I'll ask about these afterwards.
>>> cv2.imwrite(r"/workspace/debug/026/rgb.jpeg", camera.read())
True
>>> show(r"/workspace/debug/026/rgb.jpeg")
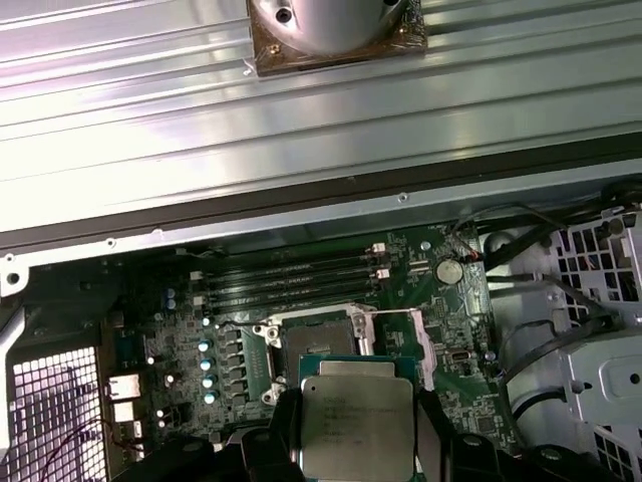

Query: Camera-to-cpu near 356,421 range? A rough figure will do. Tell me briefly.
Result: 0.15 m, roughly.
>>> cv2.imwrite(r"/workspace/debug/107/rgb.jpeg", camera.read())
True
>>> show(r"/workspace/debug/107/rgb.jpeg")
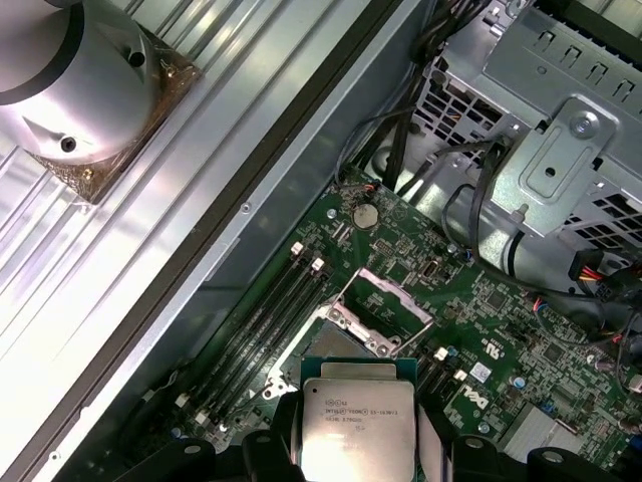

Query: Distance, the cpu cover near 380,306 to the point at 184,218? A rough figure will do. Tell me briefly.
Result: Around 0.19 m.
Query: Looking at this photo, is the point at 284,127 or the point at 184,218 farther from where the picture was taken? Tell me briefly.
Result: The point at 184,218 is the more distant one.
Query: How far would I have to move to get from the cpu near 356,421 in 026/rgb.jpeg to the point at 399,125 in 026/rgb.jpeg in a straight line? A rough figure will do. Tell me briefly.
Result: Just about 0.28 m.
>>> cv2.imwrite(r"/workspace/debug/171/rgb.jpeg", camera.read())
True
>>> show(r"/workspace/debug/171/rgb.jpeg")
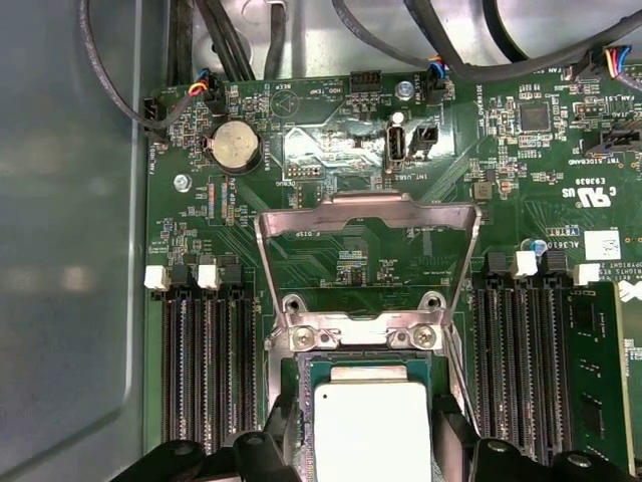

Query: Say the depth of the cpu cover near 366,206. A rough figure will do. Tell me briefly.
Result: 0.10 m from the camera.
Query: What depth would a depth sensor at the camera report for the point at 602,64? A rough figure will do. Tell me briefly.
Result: I'd say 0.15 m.
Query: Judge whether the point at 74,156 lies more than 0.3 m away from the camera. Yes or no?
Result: no
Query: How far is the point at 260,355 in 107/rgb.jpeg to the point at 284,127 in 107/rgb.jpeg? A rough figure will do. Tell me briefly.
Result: Estimated: 0.20 m.
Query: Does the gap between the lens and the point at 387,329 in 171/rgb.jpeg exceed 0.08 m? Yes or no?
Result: yes
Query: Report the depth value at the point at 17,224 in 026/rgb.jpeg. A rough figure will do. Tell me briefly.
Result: Its depth is about 0.37 m.
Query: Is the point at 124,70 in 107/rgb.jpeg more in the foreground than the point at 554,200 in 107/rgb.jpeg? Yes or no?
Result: no
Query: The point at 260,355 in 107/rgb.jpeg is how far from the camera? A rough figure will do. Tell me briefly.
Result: Somewhere near 0.32 m.
